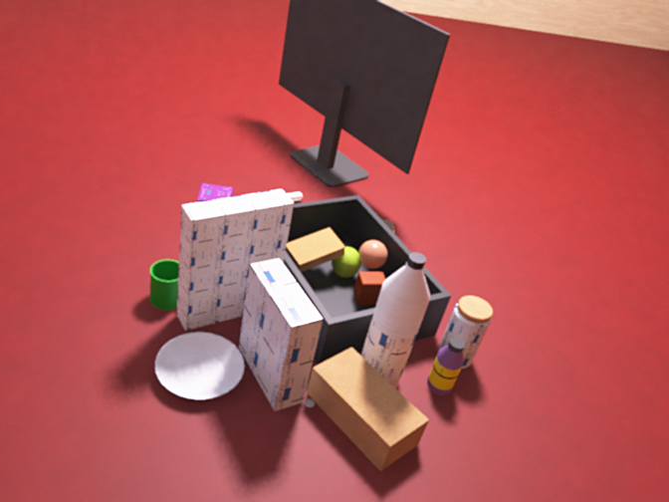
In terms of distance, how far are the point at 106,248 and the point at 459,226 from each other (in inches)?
38.09

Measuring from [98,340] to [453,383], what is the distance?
0.713 m

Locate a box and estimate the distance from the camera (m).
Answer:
(366, 407), 1.101 m

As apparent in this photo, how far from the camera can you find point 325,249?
4.684 feet

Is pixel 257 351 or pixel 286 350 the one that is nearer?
pixel 286 350

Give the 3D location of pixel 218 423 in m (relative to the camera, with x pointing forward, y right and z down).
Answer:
(1.100, -0.208, 0.310)

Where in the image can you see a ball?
(372,254)

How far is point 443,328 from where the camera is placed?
1.424m

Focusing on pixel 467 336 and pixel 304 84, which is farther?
pixel 304 84

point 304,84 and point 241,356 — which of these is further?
point 304,84

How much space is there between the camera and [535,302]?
61.73 inches

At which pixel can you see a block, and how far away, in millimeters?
(368,287), 1400 millimeters

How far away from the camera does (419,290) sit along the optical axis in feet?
3.586

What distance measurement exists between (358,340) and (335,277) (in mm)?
260

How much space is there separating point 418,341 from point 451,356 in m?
0.171

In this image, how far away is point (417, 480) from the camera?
1088 mm

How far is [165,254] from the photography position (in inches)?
56.94

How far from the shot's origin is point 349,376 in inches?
45.42

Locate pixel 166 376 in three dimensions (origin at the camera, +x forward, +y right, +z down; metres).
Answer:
(1.142, -0.314, 0.236)

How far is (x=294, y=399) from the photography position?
1.154 metres
